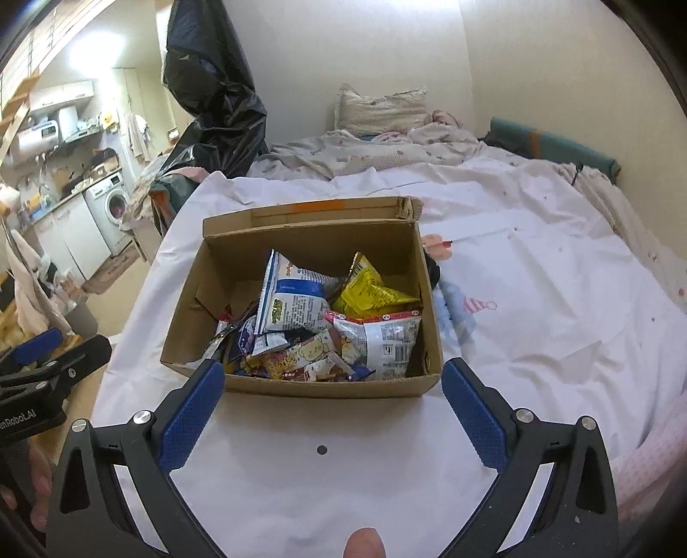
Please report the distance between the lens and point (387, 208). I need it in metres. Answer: about 0.462 meters
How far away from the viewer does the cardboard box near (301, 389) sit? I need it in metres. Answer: about 0.237 meters
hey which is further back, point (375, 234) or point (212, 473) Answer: point (375, 234)
